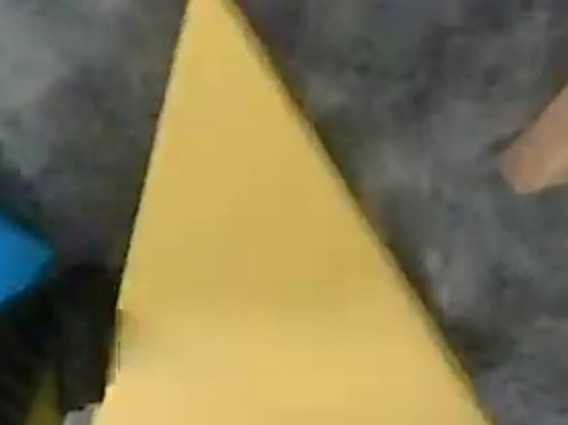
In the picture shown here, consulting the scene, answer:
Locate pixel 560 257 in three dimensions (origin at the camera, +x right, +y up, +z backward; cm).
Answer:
(3.6, -0.6, -13.0)

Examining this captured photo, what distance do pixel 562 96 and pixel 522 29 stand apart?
0.011 metres

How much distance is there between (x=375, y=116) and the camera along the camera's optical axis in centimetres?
11.7

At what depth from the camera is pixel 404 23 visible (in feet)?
0.363

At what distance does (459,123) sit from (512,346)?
3.5cm

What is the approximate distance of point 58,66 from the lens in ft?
0.361

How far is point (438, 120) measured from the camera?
118 millimetres

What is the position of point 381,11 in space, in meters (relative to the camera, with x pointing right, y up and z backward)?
(0.011, 0.024, -0.110)

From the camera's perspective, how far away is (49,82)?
111mm

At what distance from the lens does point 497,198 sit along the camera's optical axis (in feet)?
0.409

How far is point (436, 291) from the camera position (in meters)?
0.130

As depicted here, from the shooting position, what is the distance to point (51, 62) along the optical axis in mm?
109

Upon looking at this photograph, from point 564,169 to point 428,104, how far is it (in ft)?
0.057

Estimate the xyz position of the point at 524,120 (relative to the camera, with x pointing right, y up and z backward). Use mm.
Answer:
(29, 11, -119)

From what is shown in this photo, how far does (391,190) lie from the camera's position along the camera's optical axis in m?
0.122
